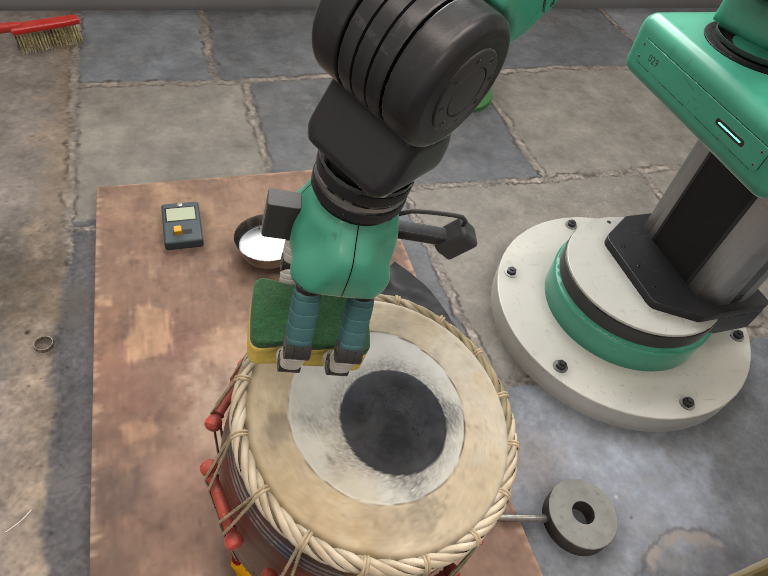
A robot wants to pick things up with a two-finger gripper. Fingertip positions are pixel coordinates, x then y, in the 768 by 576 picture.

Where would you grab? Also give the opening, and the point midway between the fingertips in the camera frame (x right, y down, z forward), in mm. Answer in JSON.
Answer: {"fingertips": [[158, 229], [206, 224]], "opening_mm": 90, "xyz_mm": [-387, -116, 1133]}

